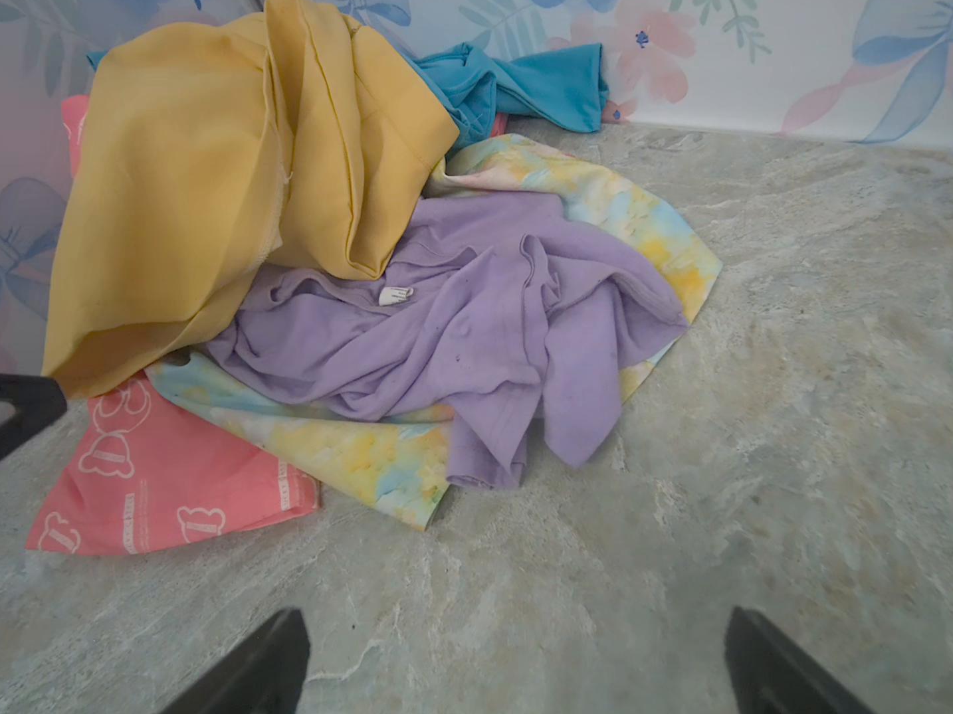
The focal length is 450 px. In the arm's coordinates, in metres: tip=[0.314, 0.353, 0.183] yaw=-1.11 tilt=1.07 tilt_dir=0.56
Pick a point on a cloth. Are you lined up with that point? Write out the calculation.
Cloth: pixel (268, 132)
Going straight down, the gripper lands at: (571, 673)
Error right in the picture ≈ -0.165 m
Error up in the picture ≈ 0.277 m
Picture right, in the arm's axes = (cos(yaw), sin(yaw)) = (cos(-1.11), sin(-1.11)) = (0.445, -0.896)
Picture up, in the arm's axes = (-sin(yaw), cos(yaw)) = (0.896, 0.445)
Move = error right × picture right + error up × picture up = -0.165 × (0.445, -0.896) + 0.277 × (0.896, 0.445) = (0.175, 0.271) m
Target = tip + move = (0.314, 0.353) + (0.175, 0.271) = (0.489, 0.624) m
Length of the move = √(0.175² + 0.271²) = 0.323 m
Lined up (within 0.02 m)? 0.323 ≥ 0.02, so no
